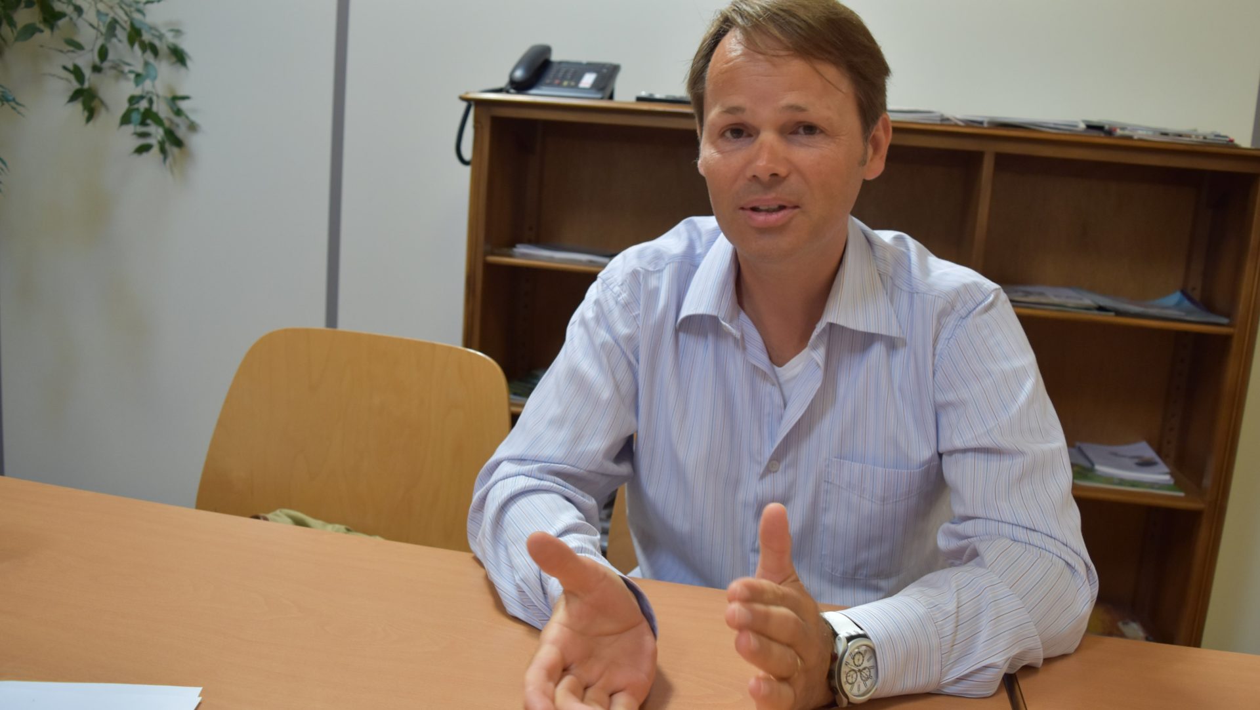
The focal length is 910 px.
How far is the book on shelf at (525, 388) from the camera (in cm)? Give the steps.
Edges: (538, 368), (514, 402)
Real size ≈ 11.7 cm
Size in the image = √((538 − 514)² + (402 − 368)²) = 42 px
Depth = focal length × real size ÷ size in the image = 910 × 11.7 ÷ 42 = 253.5 cm
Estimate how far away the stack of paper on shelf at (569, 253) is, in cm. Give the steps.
Edges: (511, 249), (612, 259)
Real size ≈ 26.9 cm
Size in the image = √((612 − 511)² + (259 − 249)²) = 101 px
Depth = focal length × real size ÷ size in the image = 910 × 26.9 ÷ 101 = 242.4 cm
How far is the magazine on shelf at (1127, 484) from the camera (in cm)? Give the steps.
Edges: (1072, 473), (1184, 494)
Real size ≈ 28.2 cm
Size in the image = √((1184 − 1072)² + (494 − 473)²) = 114 px
Depth = focal length × real size ÷ size in the image = 910 × 28.2 ÷ 114 = 225.1 cm
